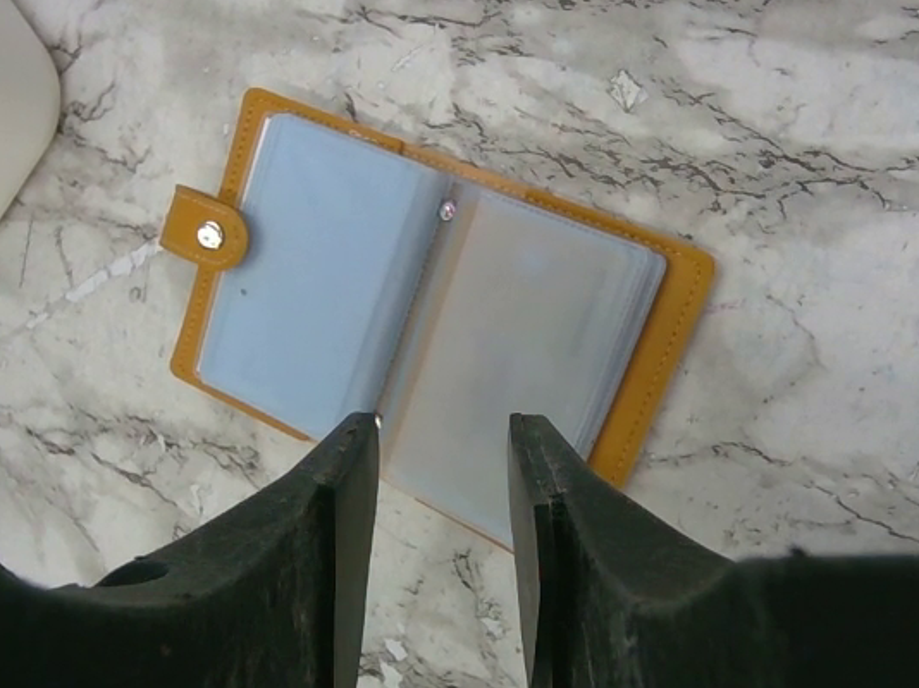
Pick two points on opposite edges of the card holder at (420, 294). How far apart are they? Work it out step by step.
Real size ≈ 16.6 cm
Edges: (163, 237), (653, 414)
Apparent size = √((653 − 163)² + (414 − 237)²) = 521 px
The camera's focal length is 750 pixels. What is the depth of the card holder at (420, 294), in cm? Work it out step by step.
Distance from the camera = focal length × real size / apparent size = 750 × 16.6 / 521 = 23.9 cm
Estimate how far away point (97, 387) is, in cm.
29.8
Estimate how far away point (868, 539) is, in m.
0.189
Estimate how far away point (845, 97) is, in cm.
18.6
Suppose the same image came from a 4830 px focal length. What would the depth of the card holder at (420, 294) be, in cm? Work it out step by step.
Distance from the camera = focal length × real size / apparent size = 4830 × 16.6 / 521 = 153.9 cm
